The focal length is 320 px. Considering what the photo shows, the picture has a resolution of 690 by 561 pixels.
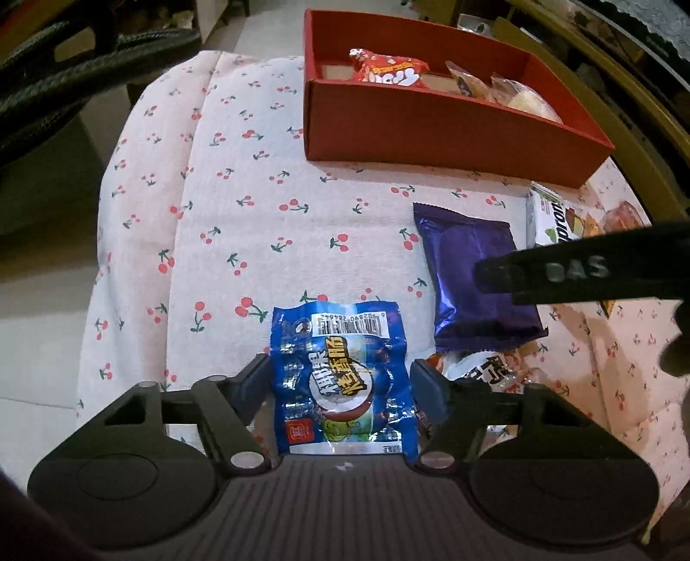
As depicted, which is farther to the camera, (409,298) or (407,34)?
(407,34)

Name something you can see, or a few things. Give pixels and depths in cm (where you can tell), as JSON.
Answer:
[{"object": "white cherry-print cloth", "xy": [241, 207], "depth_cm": 20.4}, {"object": "red box", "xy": [448, 134], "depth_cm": 21.0}, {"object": "purple packet", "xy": [470, 275]}, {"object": "blue packet", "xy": [340, 379], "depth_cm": 14.4}]

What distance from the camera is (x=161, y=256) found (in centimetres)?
17.9

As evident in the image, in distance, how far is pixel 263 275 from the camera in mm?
186

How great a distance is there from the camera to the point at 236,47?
0.887m

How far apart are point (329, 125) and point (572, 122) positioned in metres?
0.271

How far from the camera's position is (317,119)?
0.193 meters

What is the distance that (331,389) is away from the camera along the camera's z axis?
0.466 feet

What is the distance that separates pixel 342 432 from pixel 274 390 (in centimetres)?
3.7

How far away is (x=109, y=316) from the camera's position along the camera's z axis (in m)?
0.162

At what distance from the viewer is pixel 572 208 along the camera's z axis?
0.759 ft

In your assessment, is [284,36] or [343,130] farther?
[284,36]

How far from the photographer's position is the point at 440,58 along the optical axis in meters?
0.302

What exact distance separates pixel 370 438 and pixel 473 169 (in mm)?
224

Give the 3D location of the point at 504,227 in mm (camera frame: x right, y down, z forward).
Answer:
(117, -45, 214)

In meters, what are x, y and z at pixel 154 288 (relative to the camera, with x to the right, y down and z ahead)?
(-0.112, 0.000, 0.168)

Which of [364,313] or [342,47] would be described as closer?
[364,313]

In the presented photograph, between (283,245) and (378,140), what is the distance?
0.338 feet
